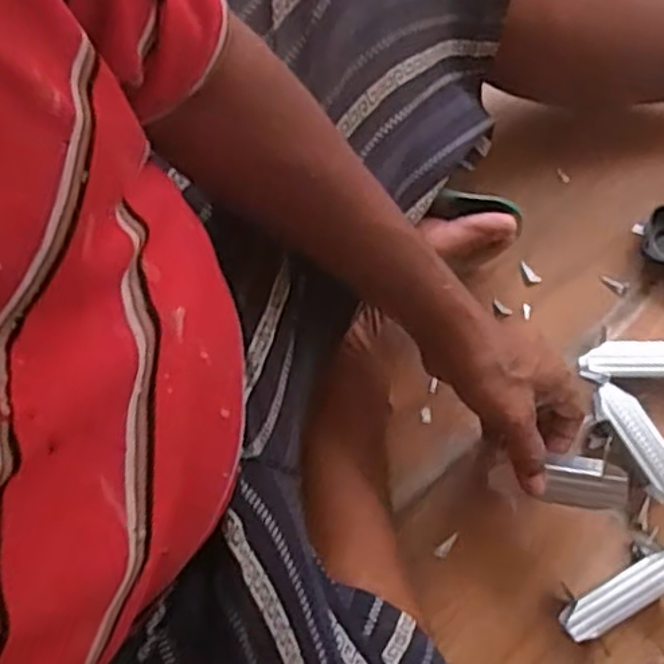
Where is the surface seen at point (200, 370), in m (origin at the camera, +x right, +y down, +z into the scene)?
(-0.066, 0.020, 0.409)

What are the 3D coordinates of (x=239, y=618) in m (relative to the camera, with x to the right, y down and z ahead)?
(-0.055, 0.174, 0.476)

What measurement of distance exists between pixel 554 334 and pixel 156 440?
0.408m

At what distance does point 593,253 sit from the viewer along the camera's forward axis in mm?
690

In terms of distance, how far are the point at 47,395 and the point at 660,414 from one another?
1.654 feet

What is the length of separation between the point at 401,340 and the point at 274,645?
266 millimetres

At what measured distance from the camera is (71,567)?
1.060 ft

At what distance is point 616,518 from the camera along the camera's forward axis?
625 mm

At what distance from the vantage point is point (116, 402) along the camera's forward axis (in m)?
0.352

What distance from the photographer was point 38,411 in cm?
30.6

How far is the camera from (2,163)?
0.859 ft

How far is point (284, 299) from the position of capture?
0.539 metres

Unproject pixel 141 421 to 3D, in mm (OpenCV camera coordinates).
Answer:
(-85, 41, 365)

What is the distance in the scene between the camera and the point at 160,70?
38.8 cm

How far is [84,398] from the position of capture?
0.331 m

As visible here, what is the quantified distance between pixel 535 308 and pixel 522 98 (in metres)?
0.182

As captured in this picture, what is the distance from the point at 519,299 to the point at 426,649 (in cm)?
30.9

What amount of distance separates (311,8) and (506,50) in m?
0.188
